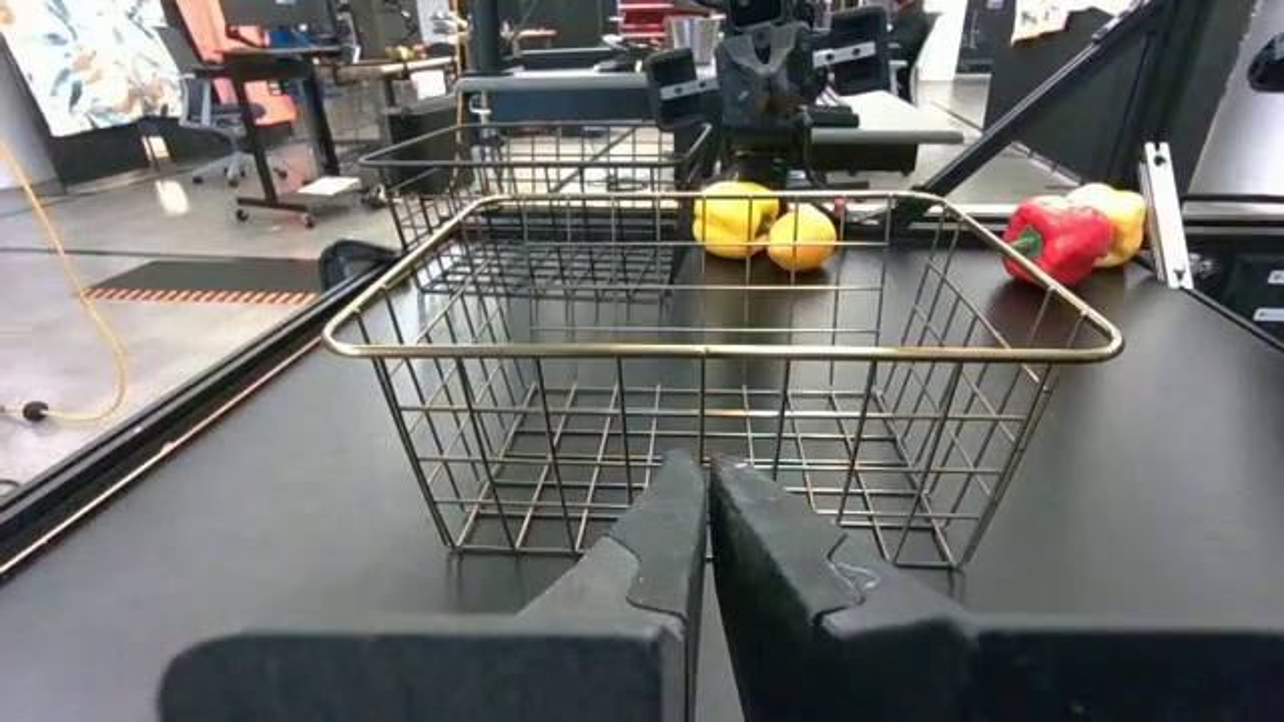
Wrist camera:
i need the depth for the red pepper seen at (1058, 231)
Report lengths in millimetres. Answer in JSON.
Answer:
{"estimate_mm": 560}
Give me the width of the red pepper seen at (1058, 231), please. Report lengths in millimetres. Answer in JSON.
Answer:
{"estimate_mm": 82}
